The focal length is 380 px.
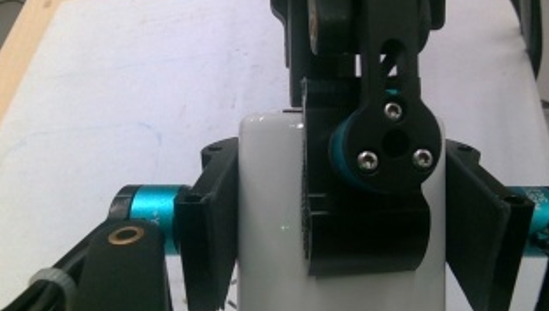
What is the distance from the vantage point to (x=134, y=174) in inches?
13.35

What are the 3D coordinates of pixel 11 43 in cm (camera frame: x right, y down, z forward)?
(-33.9, -14.5, 51.4)

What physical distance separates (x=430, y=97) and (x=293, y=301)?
0.244 m

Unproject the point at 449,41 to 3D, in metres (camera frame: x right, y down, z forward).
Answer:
(0.148, -0.096, 0.310)

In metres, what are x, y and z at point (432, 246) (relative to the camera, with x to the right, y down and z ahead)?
(0.039, 0.022, 0.090)

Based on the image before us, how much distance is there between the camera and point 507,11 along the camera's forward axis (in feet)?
1.007

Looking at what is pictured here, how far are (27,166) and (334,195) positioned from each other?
1.296ft

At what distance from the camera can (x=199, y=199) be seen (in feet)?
0.261

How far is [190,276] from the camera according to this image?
8.3 cm

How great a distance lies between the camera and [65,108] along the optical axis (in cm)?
41.2

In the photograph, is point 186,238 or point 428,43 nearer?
point 186,238

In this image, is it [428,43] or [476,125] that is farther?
[428,43]

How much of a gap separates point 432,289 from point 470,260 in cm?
1.2

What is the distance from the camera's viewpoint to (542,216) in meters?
0.077

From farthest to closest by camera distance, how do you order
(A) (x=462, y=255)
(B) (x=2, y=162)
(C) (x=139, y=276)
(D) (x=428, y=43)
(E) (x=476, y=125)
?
1. (B) (x=2, y=162)
2. (D) (x=428, y=43)
3. (E) (x=476, y=125)
4. (A) (x=462, y=255)
5. (C) (x=139, y=276)

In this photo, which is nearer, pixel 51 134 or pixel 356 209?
pixel 356 209

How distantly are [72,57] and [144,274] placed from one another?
0.467m

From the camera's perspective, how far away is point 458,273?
0.089 meters

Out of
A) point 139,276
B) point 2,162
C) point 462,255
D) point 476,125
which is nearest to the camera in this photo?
point 139,276

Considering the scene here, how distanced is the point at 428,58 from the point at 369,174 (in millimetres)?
271

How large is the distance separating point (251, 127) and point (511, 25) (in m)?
0.302

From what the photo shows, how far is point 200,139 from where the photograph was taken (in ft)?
1.106

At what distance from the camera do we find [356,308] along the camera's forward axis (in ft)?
0.294
